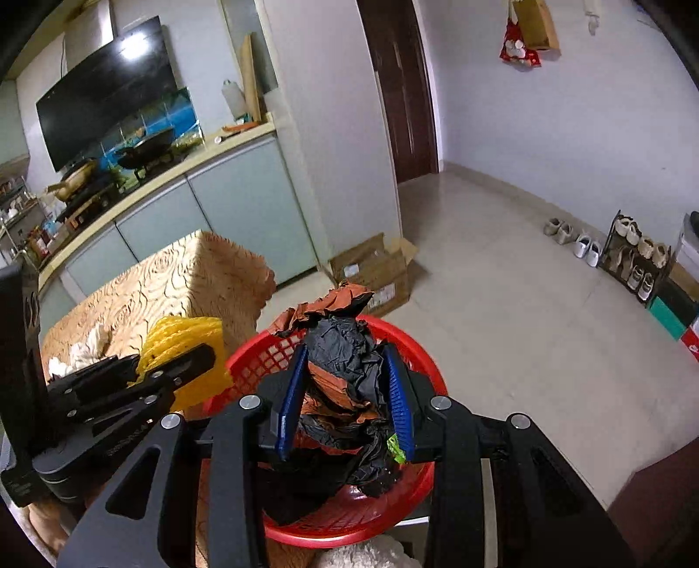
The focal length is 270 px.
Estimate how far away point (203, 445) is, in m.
0.061
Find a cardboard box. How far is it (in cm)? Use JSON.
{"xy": [372, 265], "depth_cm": 96.8}
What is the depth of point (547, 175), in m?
1.231
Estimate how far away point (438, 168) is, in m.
2.064
